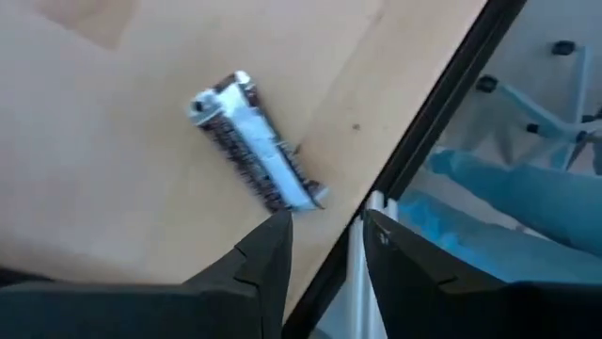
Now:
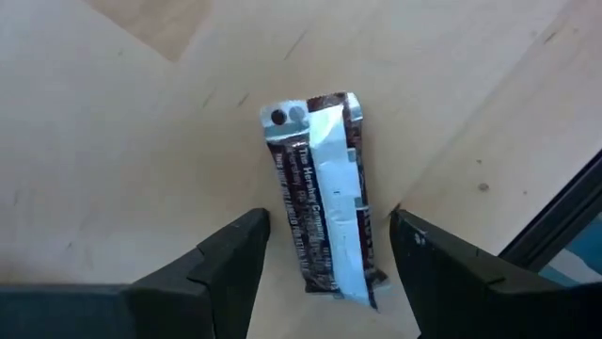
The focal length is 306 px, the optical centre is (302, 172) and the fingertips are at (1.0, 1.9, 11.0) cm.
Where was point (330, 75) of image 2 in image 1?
[228, 58]
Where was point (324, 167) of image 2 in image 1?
[242, 126]
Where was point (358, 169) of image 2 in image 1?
[265, 118]
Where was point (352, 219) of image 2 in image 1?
[276, 154]
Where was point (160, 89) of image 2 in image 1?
[103, 74]
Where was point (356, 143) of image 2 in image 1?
[255, 103]
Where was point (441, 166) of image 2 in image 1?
[324, 114]
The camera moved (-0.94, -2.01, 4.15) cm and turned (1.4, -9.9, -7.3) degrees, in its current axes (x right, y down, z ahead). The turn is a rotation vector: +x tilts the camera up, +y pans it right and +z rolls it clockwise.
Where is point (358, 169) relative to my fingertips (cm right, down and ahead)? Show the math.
In image 1: (265, 118)
Lens distortion: small
Corrected for the turn = (265, 118) rotated by (-1.4, 9.9, 7.3) degrees = (325, 125)
Disparity in y = 125 - 169 = -44 px
Pixels from centre = 125 - 172 = -47 px
Depth = (focal length * move down - pixels from centre * move ahead) / disparity = (306 * (-2.01) - (-47) * 4.15) / (-44) = (-615.06 - (-195.05)) / (-44) = -420.01 / (-44) = 9.5 cm
Right of the camera = (x - centre x) * depth / focal length = (358 - 302) * 9.5 / 306 = 1.7 cm
Down from the camera = (y - centre y) * depth / focal length = (169 - 172) * 9.5 / 306 = -0.1 cm
From the fingertips = (right, down, depth) - fingertips = (1.7, -0.1, 9.5) - (1.0, 1.9, 11.0) = (0.7, -2.0, -1.5) cm
Would the fingertips close on that exact spot? no
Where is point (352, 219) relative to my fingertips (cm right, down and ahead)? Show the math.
In image 1: (276, 154)
Lens distortion: small
Corrected for the turn = (276, 154) rotated by (-1.4, 9.9, 7.3) degrees = (331, 162)
Disparity in y = 162 - 219 = -57 px
Pixels from centre = 162 - 172 = -10 px
Depth = (focal length * move down - pixels from centre * move ahead) / disparity = (306 * (-2.01) - (-10) * 4.15) / (-57) = (-615.06 - (-41.5)) / (-57) = -573.56 / (-57) = 10.1 cm
Right of the camera = (x - centre x) * depth / focal length = (352 - 302) * 10.1 / 306 = 1.7 cm
Down from the camera = (y - centre y) * depth / focal length = (219 - 172) * 10.1 / 306 = 1.6 cm
From the fingertips = (right, down, depth) - fingertips = (1.7, 1.6, 10.1) - (1.0, 1.9, 11.0) = (0.7, -0.3, -0.9) cm
Would the fingertips close on that exact spot? yes
